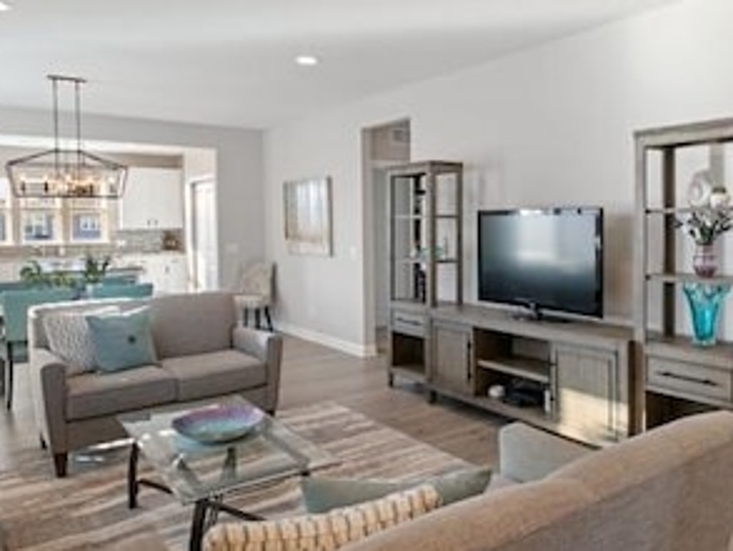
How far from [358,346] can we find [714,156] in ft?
13.8

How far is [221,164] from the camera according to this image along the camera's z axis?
8329mm

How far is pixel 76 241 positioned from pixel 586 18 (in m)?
8.74

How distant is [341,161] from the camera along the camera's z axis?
22.7 ft

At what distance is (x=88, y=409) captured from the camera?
3.83 m

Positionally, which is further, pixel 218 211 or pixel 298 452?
pixel 218 211

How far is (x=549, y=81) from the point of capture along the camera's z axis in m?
4.33

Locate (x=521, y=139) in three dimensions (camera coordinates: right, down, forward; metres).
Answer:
(1.16, -1.00, 4.59)

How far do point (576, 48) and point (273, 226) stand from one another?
511 centimetres

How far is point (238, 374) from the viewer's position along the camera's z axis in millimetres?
4256

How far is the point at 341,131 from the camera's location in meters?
6.88

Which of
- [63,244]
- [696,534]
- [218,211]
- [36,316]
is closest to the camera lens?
[696,534]

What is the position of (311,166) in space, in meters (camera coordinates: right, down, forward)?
(-0.57, -1.26, 7.48)

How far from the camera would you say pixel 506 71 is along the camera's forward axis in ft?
15.4

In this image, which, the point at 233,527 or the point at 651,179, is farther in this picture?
the point at 651,179

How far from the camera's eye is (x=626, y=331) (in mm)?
3687

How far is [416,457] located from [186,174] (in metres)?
7.75

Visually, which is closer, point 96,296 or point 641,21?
point 641,21

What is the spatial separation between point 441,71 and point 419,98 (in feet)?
1.49

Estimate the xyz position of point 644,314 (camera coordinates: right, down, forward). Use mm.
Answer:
(1504, 203, 3321)

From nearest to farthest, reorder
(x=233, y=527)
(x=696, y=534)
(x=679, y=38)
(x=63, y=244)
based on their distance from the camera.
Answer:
(x=233, y=527)
(x=696, y=534)
(x=679, y=38)
(x=63, y=244)

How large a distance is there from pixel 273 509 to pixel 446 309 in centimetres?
219

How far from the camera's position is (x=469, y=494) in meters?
1.44
